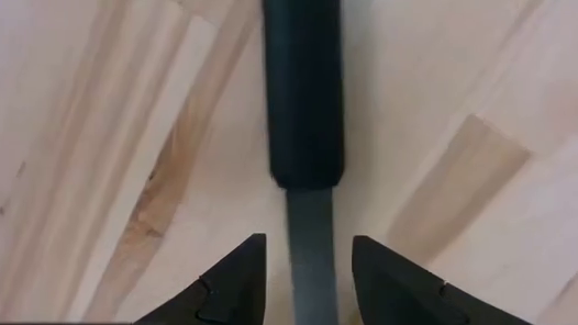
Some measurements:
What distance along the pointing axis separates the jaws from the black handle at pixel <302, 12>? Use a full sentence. To be level with the black handle at pixel <302, 12>, the gripper must still advance 25 mm.
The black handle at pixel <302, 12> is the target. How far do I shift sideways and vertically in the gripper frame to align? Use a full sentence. Aligning the claw with the black handle at pixel <302, 12> in gripper coordinates takes 2 mm left and 70 mm up.
